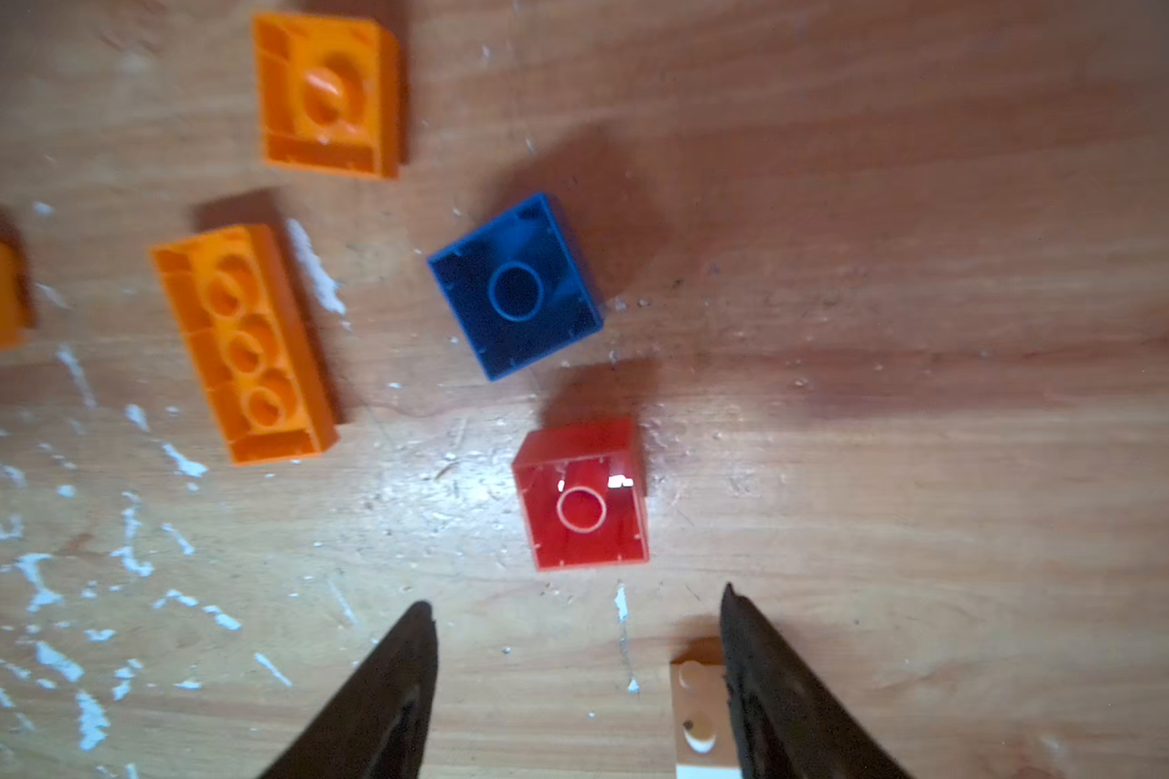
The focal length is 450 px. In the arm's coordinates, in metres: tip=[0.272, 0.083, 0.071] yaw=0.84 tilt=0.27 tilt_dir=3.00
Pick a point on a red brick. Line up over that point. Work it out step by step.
Red brick: at (581, 492)
Spot straight below the gripper: (598, 536)
Error right in the image ≈ -0.006 m
Error up in the image ≈ 0.010 m
Image right, in the arm's axes = (cos(yaw), sin(yaw)) = (cos(0.84), sin(0.84)) = (0.667, 0.745)
Image up, in the arm's axes = (-sin(yaw), cos(yaw)) = (-0.745, 0.667)
Move = error right × image right + error up × image up = -0.006 × (0.667, 0.745) + 0.010 × (-0.745, 0.667) = (-0.011, 0.002) m
Target = tip + move = (0.272, 0.083) + (-0.011, 0.002) = (0.261, 0.085) m
Length of the move = √((-0.011)² + 0.002²) = 0.011 m
Lined up to begin with (within 0.02 m)? 0.011 < 0.02, so yes
